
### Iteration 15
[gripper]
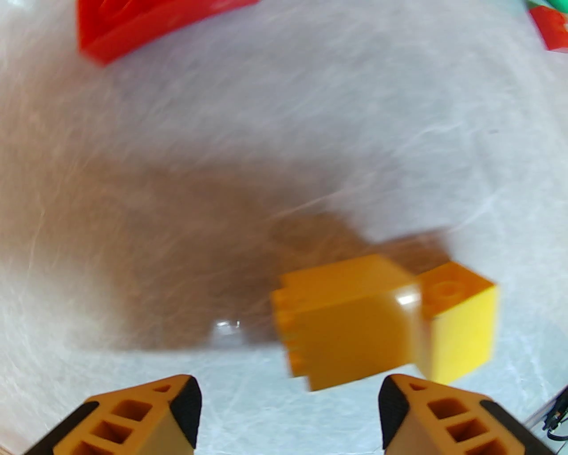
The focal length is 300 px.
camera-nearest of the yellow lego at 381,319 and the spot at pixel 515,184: The yellow lego at 381,319.

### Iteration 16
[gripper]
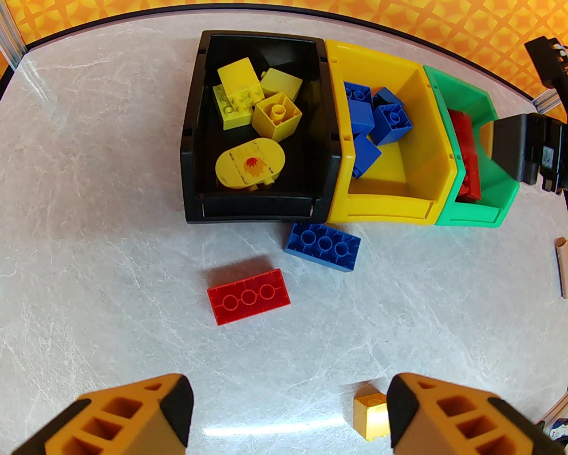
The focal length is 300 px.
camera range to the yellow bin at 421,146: 281 mm.
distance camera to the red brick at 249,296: 245 mm.
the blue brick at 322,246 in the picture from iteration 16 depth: 268 mm.
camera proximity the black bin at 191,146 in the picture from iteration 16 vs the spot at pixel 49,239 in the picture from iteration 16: The black bin at 191,146 in the picture from iteration 16.
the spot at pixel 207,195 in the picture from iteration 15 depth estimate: 101 mm.
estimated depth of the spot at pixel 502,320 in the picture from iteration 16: 313 mm.
